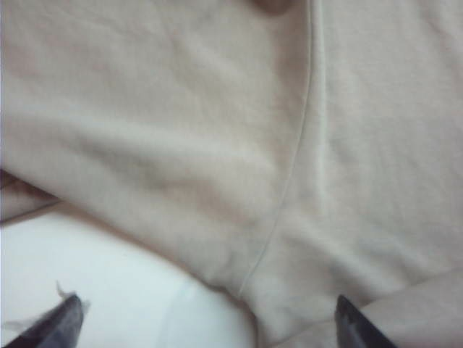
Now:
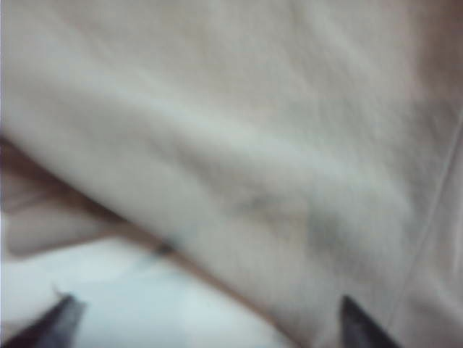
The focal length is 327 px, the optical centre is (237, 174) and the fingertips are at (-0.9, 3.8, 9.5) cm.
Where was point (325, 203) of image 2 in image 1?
[200, 171]
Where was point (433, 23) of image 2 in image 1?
[286, 35]
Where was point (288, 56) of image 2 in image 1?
[173, 74]
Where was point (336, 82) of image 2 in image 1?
[212, 87]
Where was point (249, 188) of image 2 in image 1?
[140, 165]
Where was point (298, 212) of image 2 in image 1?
[180, 180]
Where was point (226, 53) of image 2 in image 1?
[125, 78]
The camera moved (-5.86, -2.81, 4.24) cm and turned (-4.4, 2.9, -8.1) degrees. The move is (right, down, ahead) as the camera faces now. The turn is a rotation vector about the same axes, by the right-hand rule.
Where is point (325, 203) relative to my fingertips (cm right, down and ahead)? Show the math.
Match in image 1: (200, 171)
Lens distortion: small
Without the rotation = (200, 171) rotated by (4.4, -2.9, 8.1) degrees = (186, 139)
Shift in x = 186 - 325 = -139 px
Pixels from centre = 186 - 237 = -51 px
Depth = (focal length · move right - pixels from centre · move ahead) / shift = (327 · (-5.86) - (-51) · 4.24) / (-139) = (-1916.22 - (-216.24)) / (-139) = -1699.98 / (-139) = 12.2 cm
Right of the camera = (x - centre x) · depth / focal length = (325 - 237) · 12.2 / 327 = 3.3 cm
Down from the camera = (y - centre y) · depth / focal length = (203 - 174) · 12.2 / 327 = 1.1 cm
Offset = (right, down, depth) - fingertips = (3.3, 1.1, 12.2) - (-0.9, 3.8, 9.5) = (4.2, -2.7, 2.7) cm
Is that point where the fingertips would close? no
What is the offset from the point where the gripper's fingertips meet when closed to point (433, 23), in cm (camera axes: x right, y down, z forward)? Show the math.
Match in image 1: (286, 35)
Lens distortion: small
Without the rotation = (286, 35) rotated by (4.4, -2.9, 8.1) degrees = (292, 13)
Shift in x = 292 - 433 = -141 px
Pixels from centre = 292 - 237 = 55 px
Depth = (focal length · move right - pixels from centre · move ahead) / shift = (327 · (-5.86) - 55 · 4.24) / (-141) = (-1916.22 - 233.2) / (-141) = -2149.42 / (-141) = 15.2 cm
Right of the camera = (x - centre x) · depth / focal length = (433 - 237) · 15.2 / 327 = 9.1 cm
Down from the camera = (y - centre y) · depth / focal length = (23 - 174) · 15.2 / 327 = -7.0 cm
Offset = (right, down, depth) - fingertips = (9.1, -7.0, 15.2) - (-0.9, 3.8, 9.5) = (10.0, -10.8, 5.7) cm
Is that point where the fingertips would close? no
